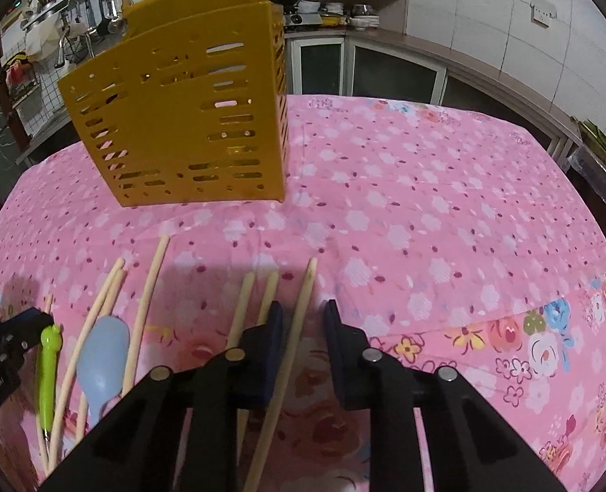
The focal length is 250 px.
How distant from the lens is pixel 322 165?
19.3cm

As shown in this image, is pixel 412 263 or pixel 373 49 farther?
pixel 373 49

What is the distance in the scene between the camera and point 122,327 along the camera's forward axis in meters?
0.114

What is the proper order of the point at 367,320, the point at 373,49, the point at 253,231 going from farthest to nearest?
the point at 373,49, the point at 253,231, the point at 367,320

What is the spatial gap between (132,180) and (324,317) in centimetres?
16.9

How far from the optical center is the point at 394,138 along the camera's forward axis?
0.732 ft

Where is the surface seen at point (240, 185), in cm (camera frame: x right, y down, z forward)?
(-4.3, -4.1, 16.4)

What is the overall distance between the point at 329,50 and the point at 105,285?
49.33 inches

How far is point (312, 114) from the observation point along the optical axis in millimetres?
247

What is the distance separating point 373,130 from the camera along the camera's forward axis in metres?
0.231

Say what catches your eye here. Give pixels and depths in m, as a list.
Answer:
- pale blue spoon (102, 362): 0.096 m
- yellow slotted utensil holder (187, 114): 0.118 m

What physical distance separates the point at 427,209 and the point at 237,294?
0.461 feet

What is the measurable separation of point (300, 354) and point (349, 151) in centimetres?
16.9

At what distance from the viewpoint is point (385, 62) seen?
834mm

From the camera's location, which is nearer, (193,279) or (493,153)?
(193,279)

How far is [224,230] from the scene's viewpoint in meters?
0.157

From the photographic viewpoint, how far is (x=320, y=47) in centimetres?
88.1

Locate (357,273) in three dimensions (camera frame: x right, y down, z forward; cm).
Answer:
(3.0, 1.5, 13.8)
